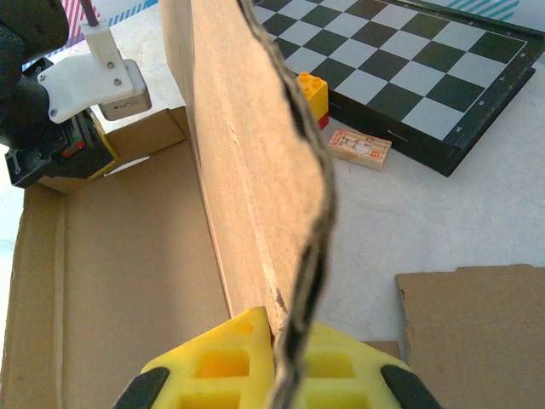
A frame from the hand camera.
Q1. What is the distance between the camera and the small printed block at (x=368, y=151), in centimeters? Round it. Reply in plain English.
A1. The small printed block at (x=368, y=151) lies at roughly 33 cm from the camera.

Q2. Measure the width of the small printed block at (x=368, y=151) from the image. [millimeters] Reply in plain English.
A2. From the image, the width of the small printed block at (x=368, y=151) is estimated at 32 mm.

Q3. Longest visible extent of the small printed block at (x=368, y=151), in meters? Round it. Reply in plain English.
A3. The longest visible dimension of the small printed block at (x=368, y=151) is 0.06 m.

